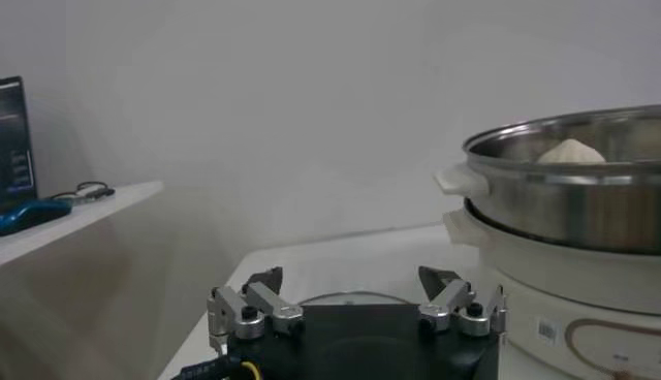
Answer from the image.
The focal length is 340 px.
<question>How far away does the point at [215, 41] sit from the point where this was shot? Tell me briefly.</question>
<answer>The distance between the lens and the point at [215, 41] is 0.68 m.</answer>
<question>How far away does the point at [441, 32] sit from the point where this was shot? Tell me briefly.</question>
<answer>The distance between the lens and the point at [441, 32] is 0.64 m.</answer>
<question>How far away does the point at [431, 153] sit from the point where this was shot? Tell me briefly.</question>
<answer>The distance between the lens and the point at [431, 153] is 0.71 m.</answer>
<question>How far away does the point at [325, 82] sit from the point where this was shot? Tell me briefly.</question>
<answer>The distance between the lens and the point at [325, 82] is 0.69 m.</answer>
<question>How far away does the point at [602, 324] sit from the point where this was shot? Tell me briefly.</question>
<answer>The distance between the lens and the point at [602, 324] is 0.27 m.</answer>
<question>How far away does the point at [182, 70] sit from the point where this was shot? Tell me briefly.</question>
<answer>The distance between the lens and the point at [182, 70] is 0.70 m.</answer>
